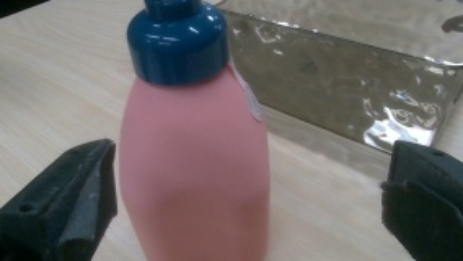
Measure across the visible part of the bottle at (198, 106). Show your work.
Real size ~ 5.5 cm
Edges: (126, 106), (258, 106)
Size in the image = 258 - 126 = 132 px
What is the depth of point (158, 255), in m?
0.174
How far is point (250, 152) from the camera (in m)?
0.144
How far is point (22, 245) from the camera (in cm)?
6.5
